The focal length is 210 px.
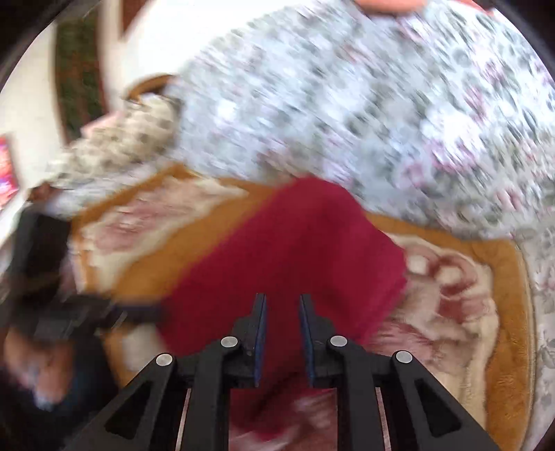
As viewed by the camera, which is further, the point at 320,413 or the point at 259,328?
the point at 320,413

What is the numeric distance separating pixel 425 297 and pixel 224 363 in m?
0.225

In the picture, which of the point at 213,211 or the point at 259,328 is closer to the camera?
the point at 259,328

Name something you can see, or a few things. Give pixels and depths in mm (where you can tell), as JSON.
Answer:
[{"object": "blanket", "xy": [503, 312]}, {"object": "red cloth", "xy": [295, 264]}, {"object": "pillow", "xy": [118, 149], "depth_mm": 528}]

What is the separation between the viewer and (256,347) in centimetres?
7.6

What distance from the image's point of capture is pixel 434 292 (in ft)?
0.648

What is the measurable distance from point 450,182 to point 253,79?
1.767 ft

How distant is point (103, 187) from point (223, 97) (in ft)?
1.681

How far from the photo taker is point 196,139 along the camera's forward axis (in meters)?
0.640

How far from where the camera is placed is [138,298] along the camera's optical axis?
253 millimetres

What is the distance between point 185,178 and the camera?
0.693m

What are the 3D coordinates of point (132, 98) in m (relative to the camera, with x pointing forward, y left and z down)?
(0.823, 0.878, -0.885)

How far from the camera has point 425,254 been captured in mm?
252

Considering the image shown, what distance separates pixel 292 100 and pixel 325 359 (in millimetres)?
512

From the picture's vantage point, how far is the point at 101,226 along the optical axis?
0.468 meters

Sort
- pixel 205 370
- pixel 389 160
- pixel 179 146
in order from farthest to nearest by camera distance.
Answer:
pixel 179 146 → pixel 389 160 → pixel 205 370

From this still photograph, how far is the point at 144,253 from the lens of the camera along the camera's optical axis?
13.30 inches

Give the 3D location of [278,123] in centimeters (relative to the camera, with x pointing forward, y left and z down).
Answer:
(44.4, 0.2, -28.8)
